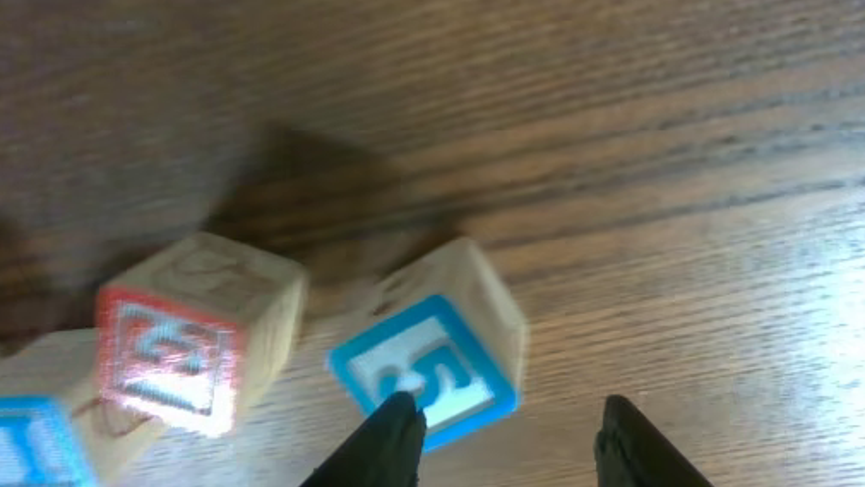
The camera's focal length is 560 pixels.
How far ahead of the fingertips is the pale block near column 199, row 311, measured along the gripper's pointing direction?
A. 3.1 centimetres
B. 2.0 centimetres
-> B
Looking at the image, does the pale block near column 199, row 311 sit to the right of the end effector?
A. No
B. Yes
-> A
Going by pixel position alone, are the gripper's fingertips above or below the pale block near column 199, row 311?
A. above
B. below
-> B
